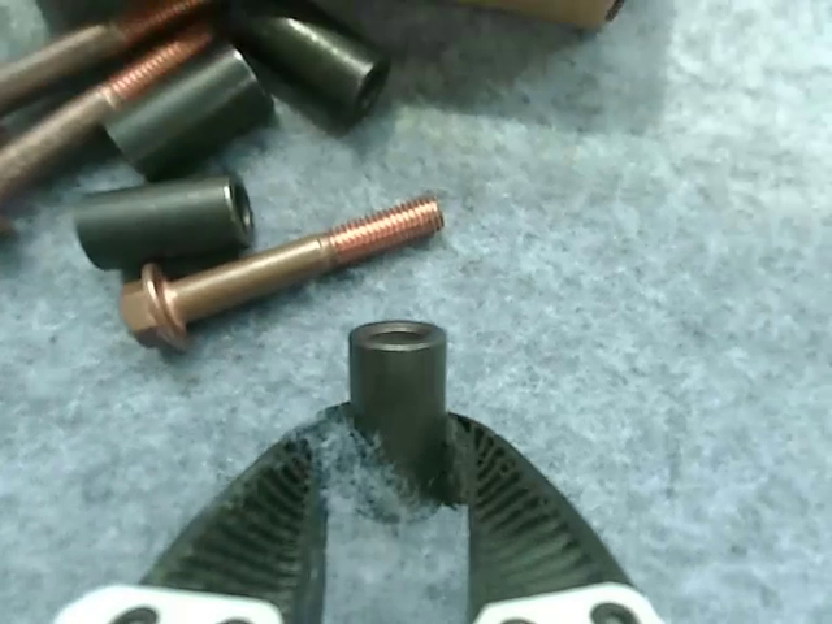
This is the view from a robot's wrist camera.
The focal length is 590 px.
### To bring the short grey metal sleeve at pixel (212, 100) over to the copper bolt at pixel (160, 306), does the robot need to move it down or up in the image?
A. up
B. down
B

### left or right: which way should the short grey metal sleeve at pixel (212, 100) move to be centred horizontally in the shot?
A. left
B. right
B

### Which side of the image should the copper bolt at pixel (160, 306) move toward to become horizontally centred?
A. left
B. right
B

